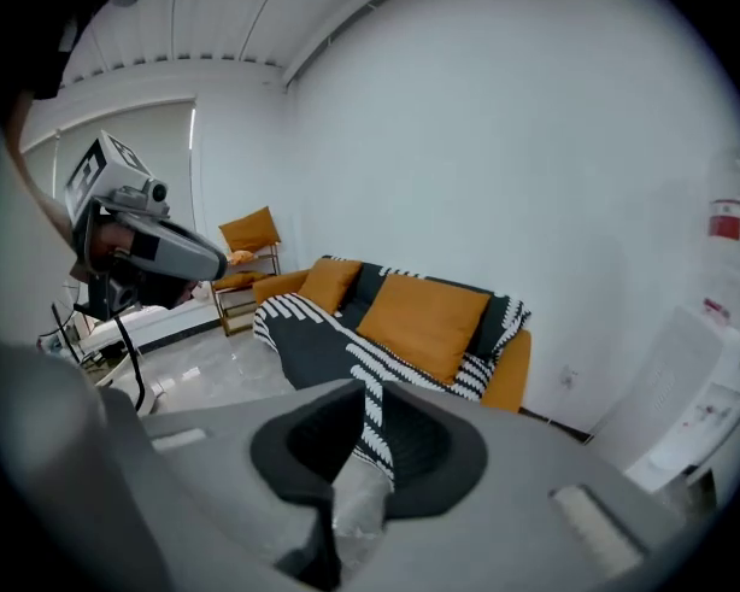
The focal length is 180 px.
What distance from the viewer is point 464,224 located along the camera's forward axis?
72.4cm

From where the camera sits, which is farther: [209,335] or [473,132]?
[209,335]

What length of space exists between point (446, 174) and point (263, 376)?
1591 mm

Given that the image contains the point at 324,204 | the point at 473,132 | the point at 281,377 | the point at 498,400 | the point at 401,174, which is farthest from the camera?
the point at 324,204

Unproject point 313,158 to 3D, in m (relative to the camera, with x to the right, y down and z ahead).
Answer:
(-0.514, -1.238, 1.369)

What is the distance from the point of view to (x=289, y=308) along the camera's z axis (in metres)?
1.198

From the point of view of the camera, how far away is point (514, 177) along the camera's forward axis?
1.672 ft

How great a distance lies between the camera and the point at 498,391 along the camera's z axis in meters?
0.405

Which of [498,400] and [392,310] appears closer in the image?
[498,400]

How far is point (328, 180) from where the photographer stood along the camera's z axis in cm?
130.7

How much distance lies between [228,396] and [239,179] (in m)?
1.908

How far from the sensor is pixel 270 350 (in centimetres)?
134.2

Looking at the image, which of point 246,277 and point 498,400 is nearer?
point 498,400

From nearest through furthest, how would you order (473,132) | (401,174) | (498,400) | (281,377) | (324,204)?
(498,400) < (473,132) < (401,174) < (281,377) < (324,204)

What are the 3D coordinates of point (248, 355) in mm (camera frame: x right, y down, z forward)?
(-965, 476, 1274)

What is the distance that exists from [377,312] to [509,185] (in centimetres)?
80.2

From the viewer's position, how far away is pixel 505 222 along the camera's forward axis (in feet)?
1.952

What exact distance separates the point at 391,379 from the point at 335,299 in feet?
2.179

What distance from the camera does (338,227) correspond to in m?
1.380

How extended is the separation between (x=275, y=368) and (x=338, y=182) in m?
1.437

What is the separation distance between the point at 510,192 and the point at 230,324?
2.212 meters

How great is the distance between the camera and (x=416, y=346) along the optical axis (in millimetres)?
696

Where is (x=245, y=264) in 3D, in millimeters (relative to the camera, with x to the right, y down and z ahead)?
(-1273, -311, 1639)
